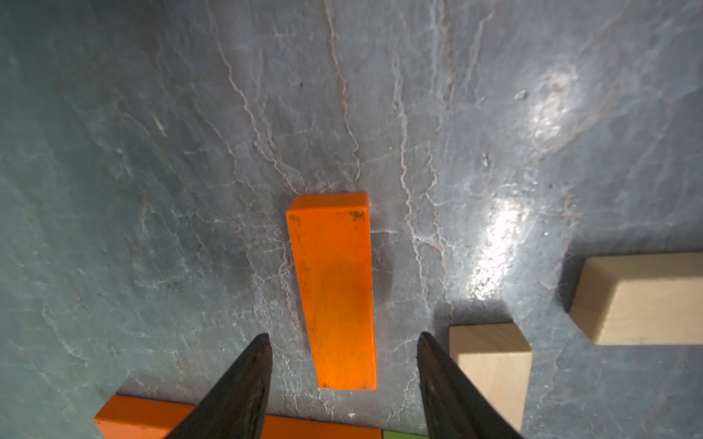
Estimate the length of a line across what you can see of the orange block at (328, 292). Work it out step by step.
Physical size: about 2.9 cm
Opposite edges: (300, 294), (372, 291)
Size in the image = sqrt((372 - 300)^2 + (294 - 291)^2) = 72 px
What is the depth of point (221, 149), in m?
0.10
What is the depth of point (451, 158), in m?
0.09
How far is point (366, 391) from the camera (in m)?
0.14
